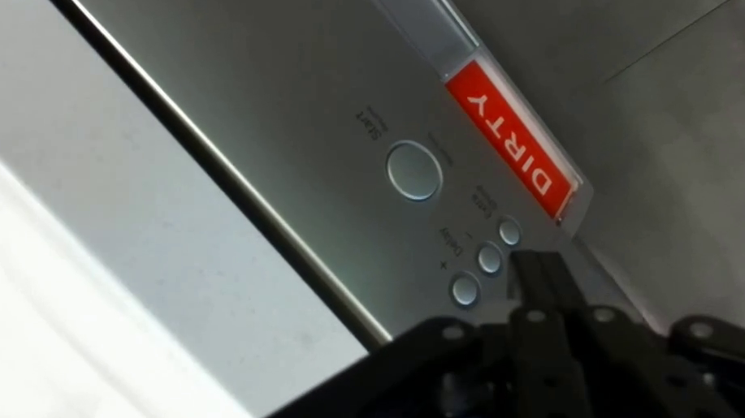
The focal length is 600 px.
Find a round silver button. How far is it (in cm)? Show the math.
Location: (413, 171)
Endpoints: (391, 149), (436, 194)
Span in pixels = sqrt((436 - 391)**2 + (194 - 149)**2) = 64 px
Actual span ~ 2.2 cm
Depth = focal length * actual span / span in pixels = 600 * 2.2 / 64 = 20.6 cm
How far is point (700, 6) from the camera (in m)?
0.807
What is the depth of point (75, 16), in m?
0.162
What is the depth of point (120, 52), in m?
0.164
